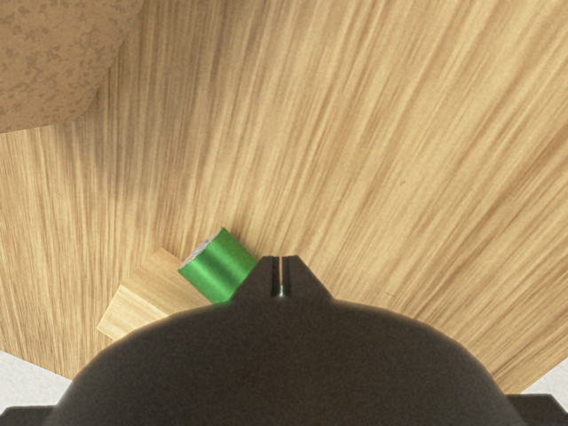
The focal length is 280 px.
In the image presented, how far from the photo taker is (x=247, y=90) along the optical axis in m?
0.128

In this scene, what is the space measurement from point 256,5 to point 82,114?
0.344 feet

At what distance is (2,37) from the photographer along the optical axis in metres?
0.087

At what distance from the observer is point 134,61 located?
133 millimetres

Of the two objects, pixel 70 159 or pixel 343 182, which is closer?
pixel 343 182

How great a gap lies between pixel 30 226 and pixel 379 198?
0.746 ft

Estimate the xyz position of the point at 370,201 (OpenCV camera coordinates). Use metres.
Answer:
(0.042, -0.005, 0.139)

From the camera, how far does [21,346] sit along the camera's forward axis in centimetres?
26.7

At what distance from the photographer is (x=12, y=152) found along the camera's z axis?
17.0 cm

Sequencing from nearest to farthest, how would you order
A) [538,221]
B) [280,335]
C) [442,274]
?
1. [280,335]
2. [538,221]
3. [442,274]

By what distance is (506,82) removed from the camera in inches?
4.28

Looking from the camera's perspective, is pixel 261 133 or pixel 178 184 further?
pixel 178 184

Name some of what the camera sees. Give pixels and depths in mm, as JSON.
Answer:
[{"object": "battery", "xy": [218, 266], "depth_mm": 138}]

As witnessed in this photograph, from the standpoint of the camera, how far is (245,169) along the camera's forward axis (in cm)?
14.5

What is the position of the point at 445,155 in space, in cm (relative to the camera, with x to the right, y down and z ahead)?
(7.0, -2.5, 12.4)

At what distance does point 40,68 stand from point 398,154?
0.147 metres

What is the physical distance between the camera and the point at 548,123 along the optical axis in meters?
0.112

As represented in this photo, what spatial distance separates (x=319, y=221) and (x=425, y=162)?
57mm
